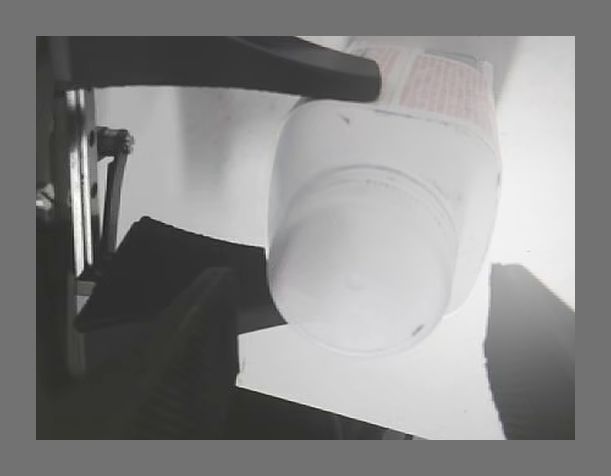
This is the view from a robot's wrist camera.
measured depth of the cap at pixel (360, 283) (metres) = 0.119
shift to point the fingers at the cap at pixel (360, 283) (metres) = left by 0.000, up by 0.006
